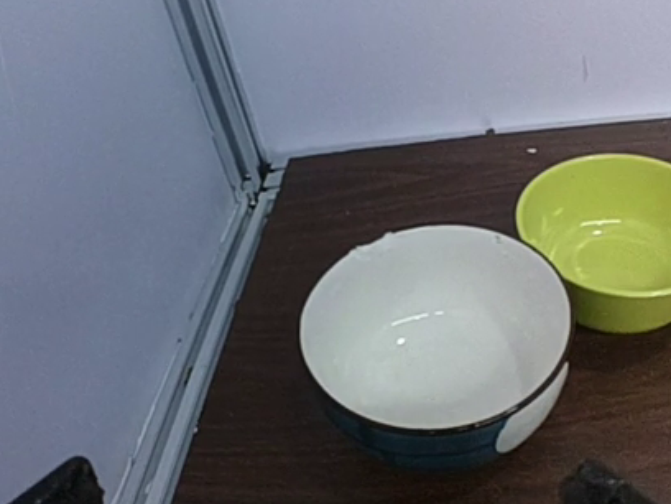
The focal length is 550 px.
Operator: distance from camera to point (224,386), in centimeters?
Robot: Maybe 29.6 centimeters.
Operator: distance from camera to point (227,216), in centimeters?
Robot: Maybe 47.5 centimeters.
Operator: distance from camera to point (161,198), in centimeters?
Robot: Maybe 37.9 centimeters.
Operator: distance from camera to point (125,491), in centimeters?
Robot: Maybe 26.2 centimeters.
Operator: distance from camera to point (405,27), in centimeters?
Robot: Maybe 42.3 centimeters.
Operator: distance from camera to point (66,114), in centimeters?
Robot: Maybe 28.1 centimeters.
